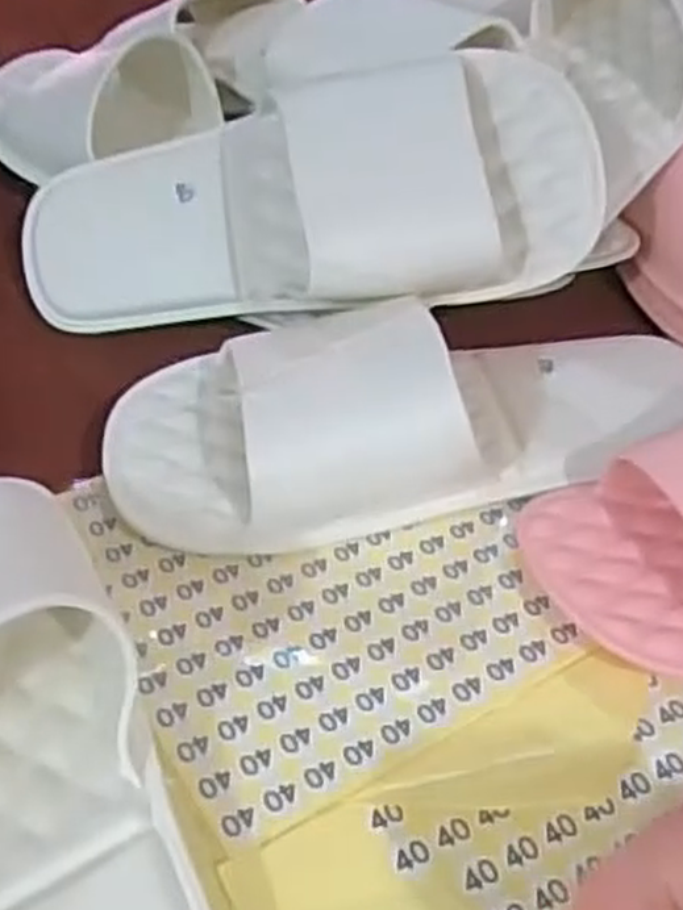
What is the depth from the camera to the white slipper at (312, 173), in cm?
42.7
